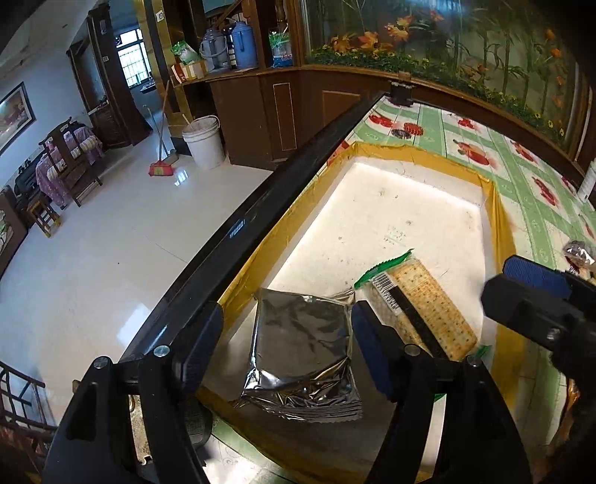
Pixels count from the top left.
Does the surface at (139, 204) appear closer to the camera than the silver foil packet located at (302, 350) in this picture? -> no
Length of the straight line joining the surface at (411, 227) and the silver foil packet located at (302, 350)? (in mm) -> 158 millimetres
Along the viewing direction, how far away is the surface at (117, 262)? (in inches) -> 48 inches
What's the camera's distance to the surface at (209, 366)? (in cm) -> 14 centimetres
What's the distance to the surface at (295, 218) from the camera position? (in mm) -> 183 millimetres
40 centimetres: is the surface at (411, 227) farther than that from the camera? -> no
